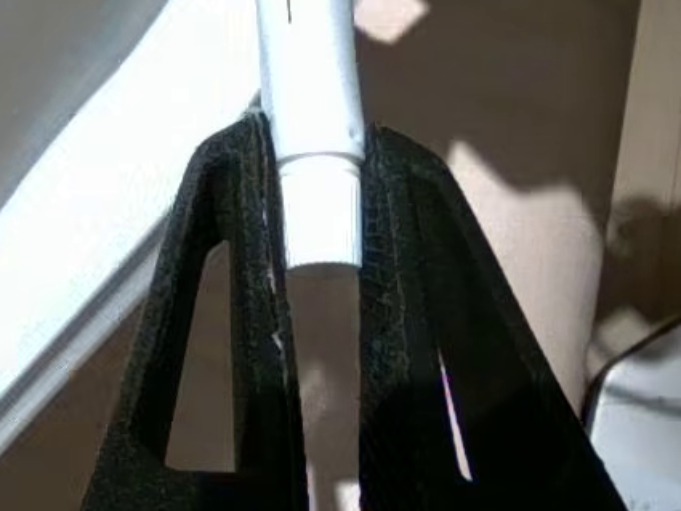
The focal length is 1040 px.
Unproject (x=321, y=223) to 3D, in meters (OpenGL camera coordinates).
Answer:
(-0.003, 0.004, -0.116)

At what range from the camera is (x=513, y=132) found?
0.316 metres

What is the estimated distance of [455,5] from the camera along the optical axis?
32.8 cm

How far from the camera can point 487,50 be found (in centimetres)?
32.3

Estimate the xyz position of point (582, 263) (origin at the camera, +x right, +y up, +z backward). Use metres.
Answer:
(0.069, -0.002, -0.316)

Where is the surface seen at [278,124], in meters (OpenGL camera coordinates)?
(-0.008, 0.015, -0.120)

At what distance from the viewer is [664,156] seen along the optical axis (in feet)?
3.655

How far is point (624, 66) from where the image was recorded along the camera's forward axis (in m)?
0.337

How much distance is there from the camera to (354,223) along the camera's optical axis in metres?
0.115

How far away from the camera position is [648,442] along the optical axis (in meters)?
0.803

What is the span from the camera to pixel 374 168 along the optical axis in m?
0.118

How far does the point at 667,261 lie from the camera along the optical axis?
42.74 inches
